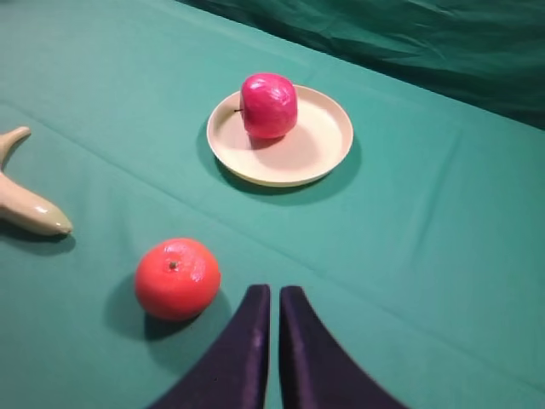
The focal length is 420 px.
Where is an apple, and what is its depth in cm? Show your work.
Position in the image: (268, 104)
Edge pixels: (266, 72), (271, 139)
Span in pixels = √((271 − 266)² + (139 − 72)²) = 67 px
Real span ≈ 7.8 cm
Distance = focal length × real span ÷ span in pixels = 420 × 7.8 ÷ 67 = 48.9 cm
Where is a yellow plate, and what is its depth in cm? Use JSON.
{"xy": [324, 145], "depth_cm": 54.1}
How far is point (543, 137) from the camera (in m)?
0.56
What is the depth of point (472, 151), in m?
0.55
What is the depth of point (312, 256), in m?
0.44
